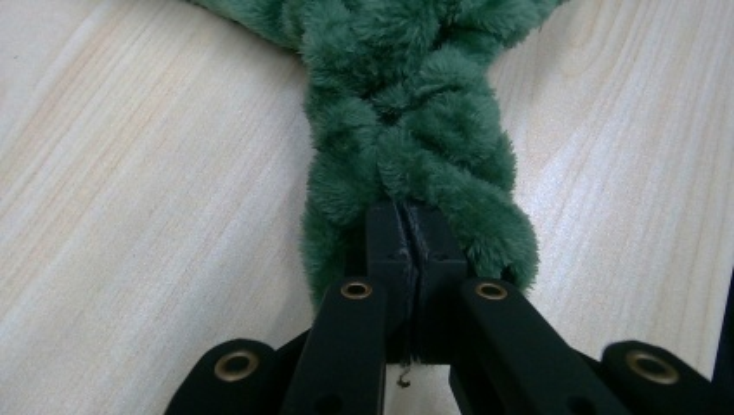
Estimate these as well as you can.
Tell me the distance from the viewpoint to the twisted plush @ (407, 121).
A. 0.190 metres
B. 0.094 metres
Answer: B
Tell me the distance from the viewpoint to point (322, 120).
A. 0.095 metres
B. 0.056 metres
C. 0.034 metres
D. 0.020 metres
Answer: A
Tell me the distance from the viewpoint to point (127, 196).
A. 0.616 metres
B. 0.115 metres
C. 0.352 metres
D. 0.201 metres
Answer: B
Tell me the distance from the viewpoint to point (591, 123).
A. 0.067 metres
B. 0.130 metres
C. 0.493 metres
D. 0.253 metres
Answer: B
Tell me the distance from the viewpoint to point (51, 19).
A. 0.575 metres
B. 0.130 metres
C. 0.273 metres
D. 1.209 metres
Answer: B
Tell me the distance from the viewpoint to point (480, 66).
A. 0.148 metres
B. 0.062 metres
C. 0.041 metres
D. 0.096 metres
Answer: D
